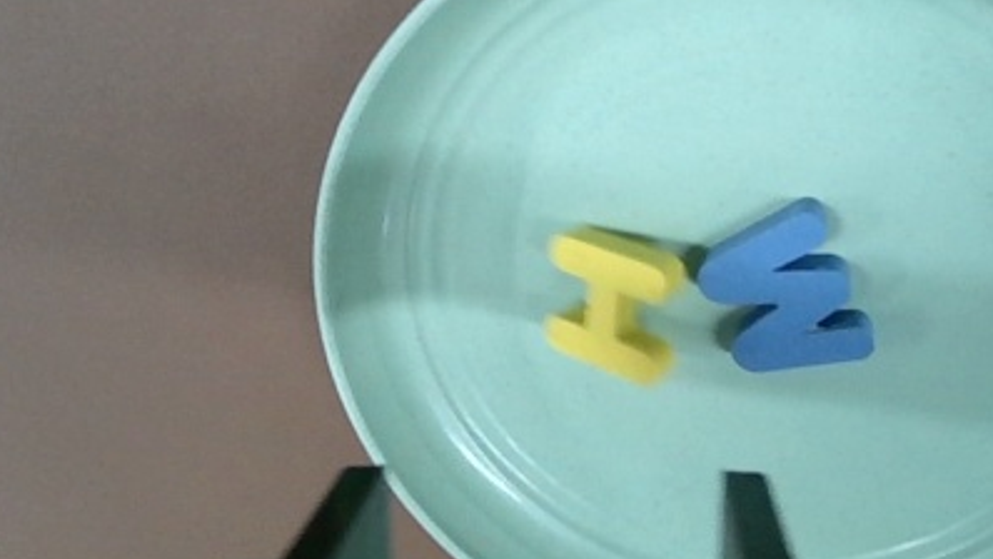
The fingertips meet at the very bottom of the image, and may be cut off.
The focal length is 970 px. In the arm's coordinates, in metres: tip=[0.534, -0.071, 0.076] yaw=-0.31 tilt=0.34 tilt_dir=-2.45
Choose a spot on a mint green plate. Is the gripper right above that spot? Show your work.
Mint green plate: pixel (674, 58)
Spot straight below the gripper: (624, 340)
Gap right in the picture ~ 0.012 m
Gap up in the picture ~ 0.066 m
Picture right, in the arm's axes = (cos(yaw), sin(yaw)) = (cos(-0.31), sin(-0.31)) = (0.952, -0.305)
Picture up, in the arm's axes = (-sin(yaw), cos(yaw)) = (0.305, 0.952)
Move = gap right * picture right + gap up * picture up = 0.012 * (0.952, -0.305) + 0.066 * (0.305, 0.952) = (0.032, 0.059) m
Goal = tip + move = (0.534, -0.071) + (0.032, 0.059) = (0.566, -0.012) m
Distance to move = sqrt(0.032**2 + 0.059**2) = 0.067 m
Lined up (within 0.02 m)? 0.067 >= 0.02, so no
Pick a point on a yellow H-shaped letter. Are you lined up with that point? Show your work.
Yellow H-shaped letter: pixel (620, 270)
Spot straight below the gripper: (624, 340)
Gap right in the picture ~ -0.001 m
Gap up in the picture ~ 0.016 m
Picture right, in the arm's axes = (cos(yaw), sin(yaw)) = (cos(-0.31), sin(-0.31)) = (0.952, -0.305)
Picture up, in the arm's axes = (-sin(yaw), cos(yaw)) = (0.305, 0.952)
Move = gap right * picture right + gap up * picture up = -0.001 * (0.952, -0.305) + 0.016 * (0.305, 0.952) = (0.004, 0.016) m
Goal = tip + move = (0.534, -0.071) + (0.004, 0.016) = (0.538, -0.055) m
Distance to move = sqrt(0.004**2 + 0.016**2) = 0.016 m
Lined up (within 0.02 m)? 0.016 < 0.02, so yes
